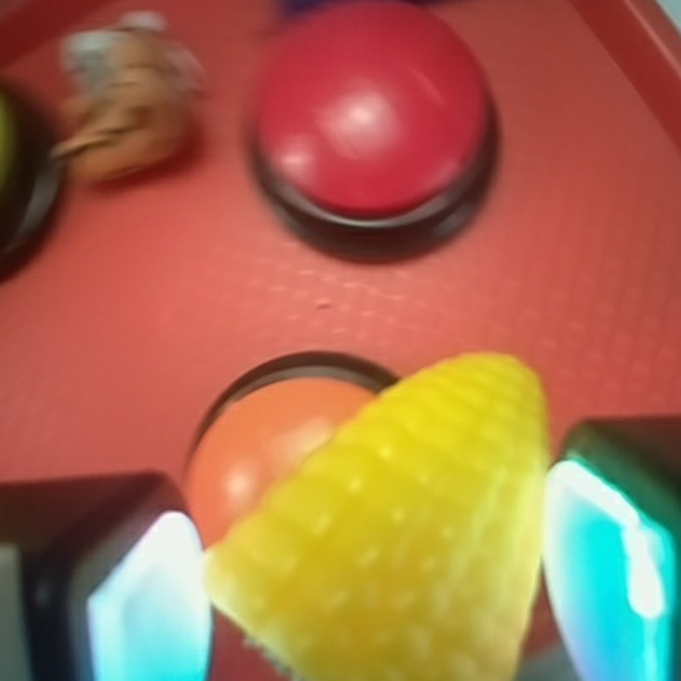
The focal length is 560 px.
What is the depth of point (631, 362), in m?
0.191
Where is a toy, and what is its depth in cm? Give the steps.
Location: (128, 116)
Edge pixels: (78, 93), (190, 103)
Apparent size = sqrt((190 - 78)^2 + (103 - 93)^2) = 112 px
True size: about 3.8 cm
Depth = focal length * true size / apparent size = 560 * 3.8 / 112 = 19.0 cm
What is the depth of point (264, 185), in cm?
19.0
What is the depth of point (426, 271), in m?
0.199
